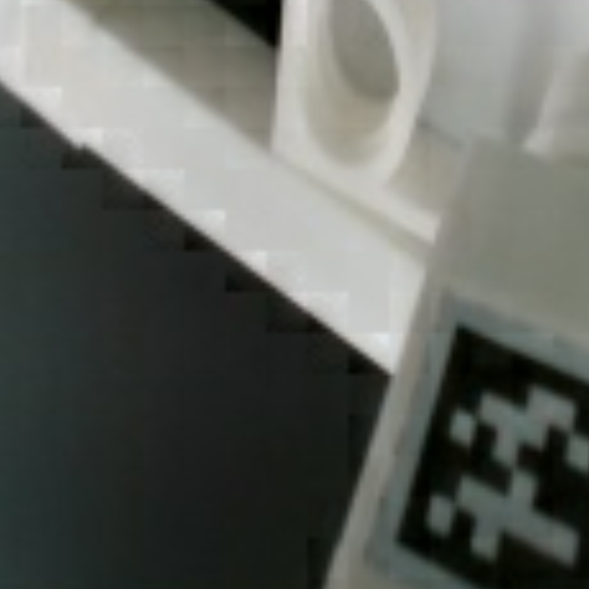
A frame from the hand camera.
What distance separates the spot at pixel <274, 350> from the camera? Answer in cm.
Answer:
Around 25.4 cm
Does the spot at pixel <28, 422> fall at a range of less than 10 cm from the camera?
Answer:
Nope
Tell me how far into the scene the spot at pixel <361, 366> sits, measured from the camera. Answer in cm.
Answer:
Around 24.4 cm
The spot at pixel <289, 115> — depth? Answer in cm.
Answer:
Around 19.6 cm
